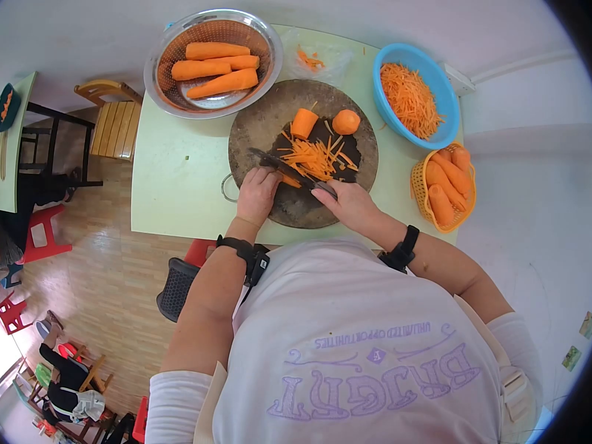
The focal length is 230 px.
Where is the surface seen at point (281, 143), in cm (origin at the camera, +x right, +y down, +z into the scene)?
(-2.9, -16.8, 46.5)

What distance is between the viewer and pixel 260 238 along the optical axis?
0.507m

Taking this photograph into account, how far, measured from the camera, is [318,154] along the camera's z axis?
0.467m

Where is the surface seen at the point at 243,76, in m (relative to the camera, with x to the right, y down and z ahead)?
(-0.107, -0.320, 0.415)

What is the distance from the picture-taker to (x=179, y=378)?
0.161 m

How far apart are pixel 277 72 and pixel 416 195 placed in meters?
0.467

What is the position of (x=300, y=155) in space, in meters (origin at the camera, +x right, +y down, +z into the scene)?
(0.012, -0.139, 0.460)

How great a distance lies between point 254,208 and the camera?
417 millimetres

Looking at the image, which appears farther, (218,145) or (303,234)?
(303,234)

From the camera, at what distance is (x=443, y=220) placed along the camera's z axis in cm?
52.0

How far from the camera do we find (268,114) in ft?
1.474

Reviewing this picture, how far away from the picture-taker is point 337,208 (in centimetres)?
38.6

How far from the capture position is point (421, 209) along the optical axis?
0.573 m

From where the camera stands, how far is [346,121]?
42.8 cm

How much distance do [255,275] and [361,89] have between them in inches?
20.18

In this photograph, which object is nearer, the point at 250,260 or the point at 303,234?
the point at 250,260

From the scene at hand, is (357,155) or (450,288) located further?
(357,155)

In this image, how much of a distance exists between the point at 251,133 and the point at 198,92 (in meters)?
0.166

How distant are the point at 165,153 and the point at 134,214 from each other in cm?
17.3

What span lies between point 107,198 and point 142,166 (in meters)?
0.976

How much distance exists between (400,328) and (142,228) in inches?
22.04
